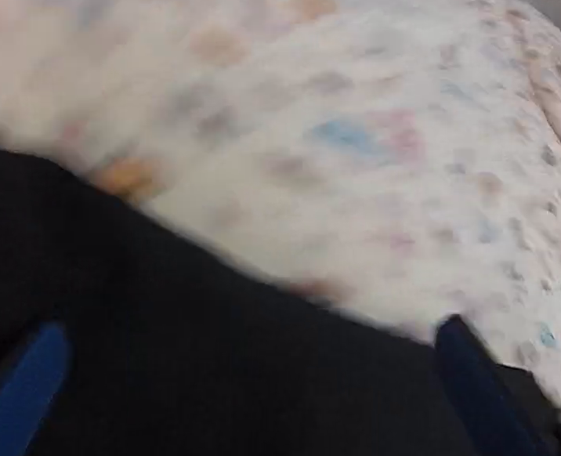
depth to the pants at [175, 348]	14.1 cm
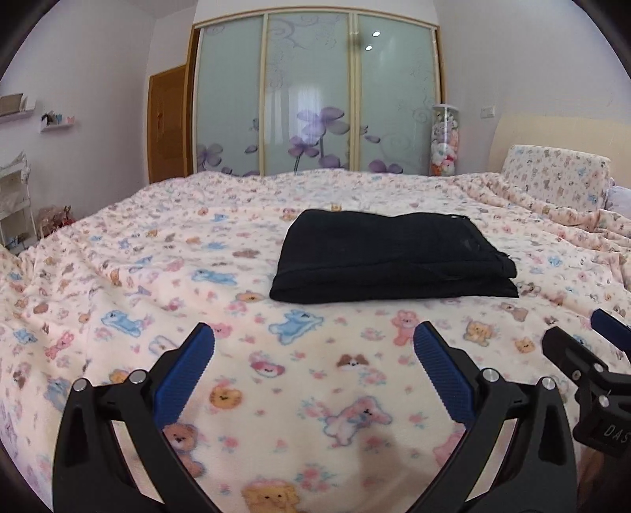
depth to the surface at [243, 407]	12.8 cm
